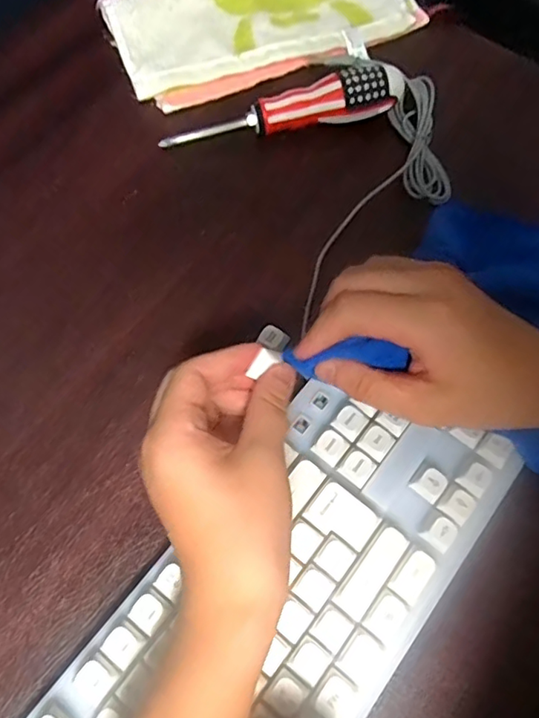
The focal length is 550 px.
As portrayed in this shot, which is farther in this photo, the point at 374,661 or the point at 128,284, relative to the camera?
the point at 128,284

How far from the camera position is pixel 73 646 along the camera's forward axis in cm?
28.4

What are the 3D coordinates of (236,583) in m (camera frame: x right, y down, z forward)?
(-0.013, 0.091, 0.219)

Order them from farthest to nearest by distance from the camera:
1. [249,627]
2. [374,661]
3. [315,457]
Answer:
[315,457]
[374,661]
[249,627]

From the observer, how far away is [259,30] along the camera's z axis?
18.17 inches

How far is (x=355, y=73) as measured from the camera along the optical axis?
1.334 ft

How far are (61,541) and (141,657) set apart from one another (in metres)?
0.082

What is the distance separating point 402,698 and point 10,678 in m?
0.203

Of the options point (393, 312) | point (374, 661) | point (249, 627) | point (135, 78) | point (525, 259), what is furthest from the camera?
point (135, 78)

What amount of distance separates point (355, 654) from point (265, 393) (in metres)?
0.139

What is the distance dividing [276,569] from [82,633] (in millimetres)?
133

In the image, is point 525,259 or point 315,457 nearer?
point 315,457

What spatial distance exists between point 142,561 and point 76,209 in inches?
9.98

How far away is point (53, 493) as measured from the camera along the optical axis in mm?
317

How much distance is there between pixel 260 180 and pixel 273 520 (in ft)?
0.907

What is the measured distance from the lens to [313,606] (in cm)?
27.6

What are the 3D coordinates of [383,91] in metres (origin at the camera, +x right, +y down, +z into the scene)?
(0.084, -0.197, 0.410)

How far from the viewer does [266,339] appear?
1.128 ft

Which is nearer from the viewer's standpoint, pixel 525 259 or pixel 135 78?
pixel 525 259

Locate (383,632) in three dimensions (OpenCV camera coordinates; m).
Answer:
(0.058, 0.139, 0.272)

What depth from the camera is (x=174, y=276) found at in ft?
1.267

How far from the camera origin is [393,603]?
0.275 m

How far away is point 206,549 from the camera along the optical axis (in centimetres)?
22.4
